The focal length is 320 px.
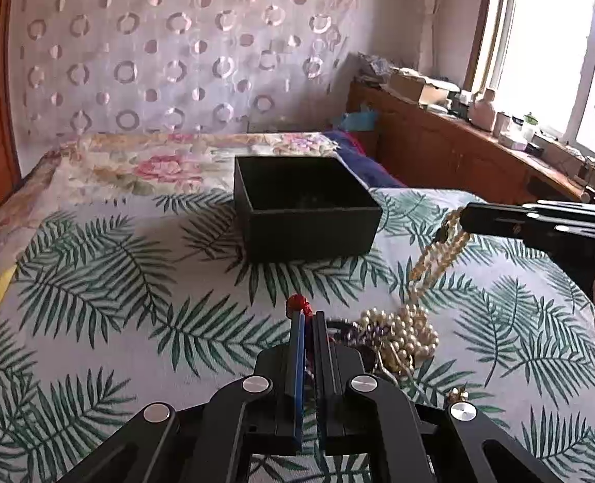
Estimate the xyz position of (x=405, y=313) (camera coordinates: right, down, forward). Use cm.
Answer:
(9.1, 6.1, 25.2)

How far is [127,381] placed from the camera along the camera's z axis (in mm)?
177

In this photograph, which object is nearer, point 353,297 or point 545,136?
point 353,297

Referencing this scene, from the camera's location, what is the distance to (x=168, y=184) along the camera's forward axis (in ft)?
3.152

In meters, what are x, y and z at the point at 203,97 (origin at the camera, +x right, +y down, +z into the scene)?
(-0.623, -0.948, 1.880)

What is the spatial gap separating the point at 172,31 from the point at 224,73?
1.525ft

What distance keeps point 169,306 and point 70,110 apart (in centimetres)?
208.7

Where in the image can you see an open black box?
(304,206)

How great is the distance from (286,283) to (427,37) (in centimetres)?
227.8

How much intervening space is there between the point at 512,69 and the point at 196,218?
85.78 inches

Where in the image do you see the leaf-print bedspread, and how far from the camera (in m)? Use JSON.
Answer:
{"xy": [103, 284], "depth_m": 0.242}

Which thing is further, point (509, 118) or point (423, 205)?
point (509, 118)

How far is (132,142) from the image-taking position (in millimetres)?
1194

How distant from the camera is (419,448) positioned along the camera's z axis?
0.170ft

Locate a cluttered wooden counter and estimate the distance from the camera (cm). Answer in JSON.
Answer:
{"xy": [486, 138], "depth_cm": 129.4}

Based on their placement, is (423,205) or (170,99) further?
(170,99)

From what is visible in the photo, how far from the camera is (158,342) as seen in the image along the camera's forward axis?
20.9 cm

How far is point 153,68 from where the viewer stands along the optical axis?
163.2cm

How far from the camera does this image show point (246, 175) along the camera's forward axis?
1.178ft

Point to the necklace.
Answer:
[438,253]

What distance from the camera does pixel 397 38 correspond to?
203.5 cm
